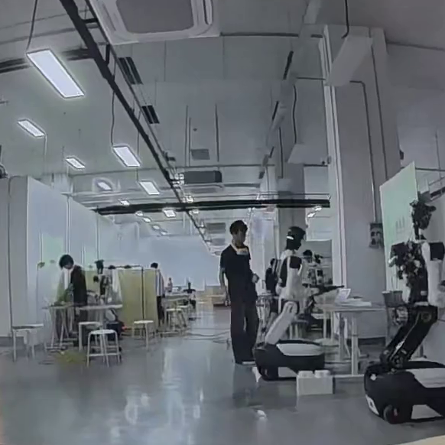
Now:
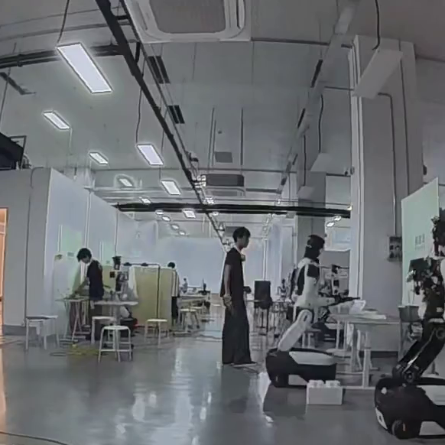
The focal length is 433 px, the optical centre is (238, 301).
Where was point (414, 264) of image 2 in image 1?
[396, 249]
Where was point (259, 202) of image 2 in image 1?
[238, 197]
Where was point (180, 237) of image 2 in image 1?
[161, 237]
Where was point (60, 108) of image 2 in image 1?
[33, 116]
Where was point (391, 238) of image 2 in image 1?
[372, 225]
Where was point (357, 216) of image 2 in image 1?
[337, 204]
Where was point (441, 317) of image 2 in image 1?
[426, 300]
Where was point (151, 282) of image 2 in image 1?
[135, 284]
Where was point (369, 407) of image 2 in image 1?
[360, 394]
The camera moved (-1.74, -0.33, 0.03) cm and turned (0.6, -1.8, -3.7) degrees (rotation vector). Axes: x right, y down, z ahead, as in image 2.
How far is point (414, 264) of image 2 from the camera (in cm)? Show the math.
Same point in image 1: (396, 249)
Lens distortion: too large to triangulate
Estimated depth ~ 295.4 cm
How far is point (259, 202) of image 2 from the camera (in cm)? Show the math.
Same point in image 1: (238, 197)
Lens distortion: small
With the camera's turn undone = (238, 197) rotated by (-0.6, 1.8, 3.7) degrees = (258, 202)
Parallax in x = 258 - 259 = -1 px, too small to triangulate
Estimated depth ~ 821.8 cm
